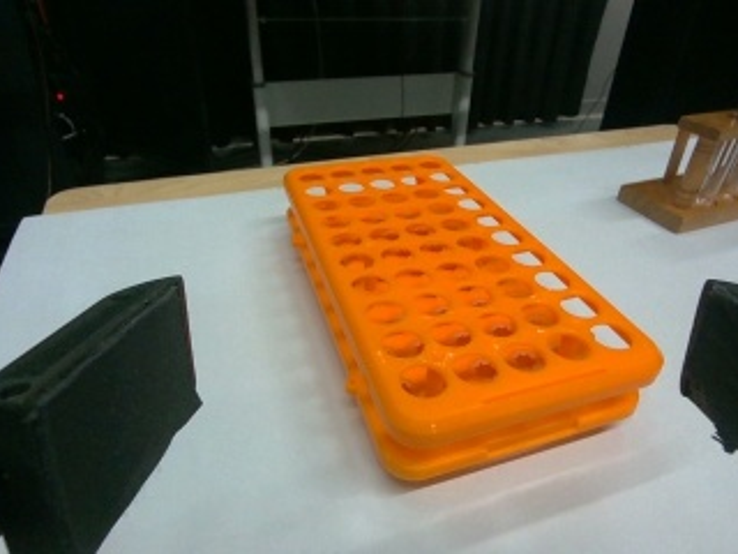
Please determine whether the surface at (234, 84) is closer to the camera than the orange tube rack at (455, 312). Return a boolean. False
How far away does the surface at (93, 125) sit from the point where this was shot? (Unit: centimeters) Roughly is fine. Close to 180 cm.
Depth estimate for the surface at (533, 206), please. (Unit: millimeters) That's 431 mm.
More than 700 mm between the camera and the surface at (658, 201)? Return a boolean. False
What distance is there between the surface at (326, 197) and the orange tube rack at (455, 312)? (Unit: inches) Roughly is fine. Estimated: 5 in.
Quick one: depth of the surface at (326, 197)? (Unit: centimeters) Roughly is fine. 33 cm, roughly.
